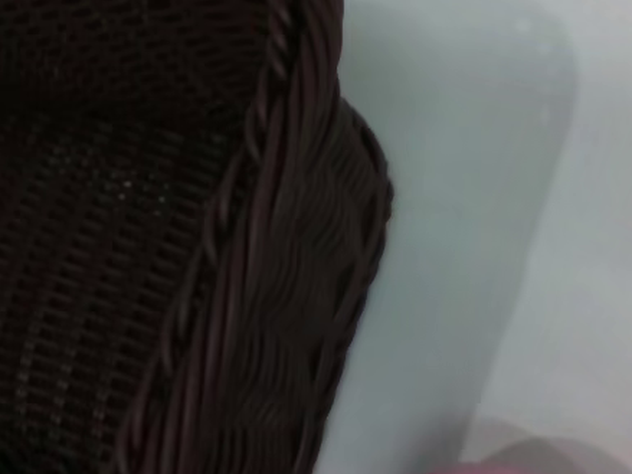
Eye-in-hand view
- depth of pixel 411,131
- It's 33.8 cm away.
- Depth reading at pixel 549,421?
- It's roughly 28.6 cm from the lens.
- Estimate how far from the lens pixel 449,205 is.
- About 32.3 cm.
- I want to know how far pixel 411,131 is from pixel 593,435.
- It's about 12.9 cm.
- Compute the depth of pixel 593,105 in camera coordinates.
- 31.0 cm or so.
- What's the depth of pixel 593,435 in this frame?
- Depth: 27.9 cm.
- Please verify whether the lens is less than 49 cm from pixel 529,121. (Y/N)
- Y
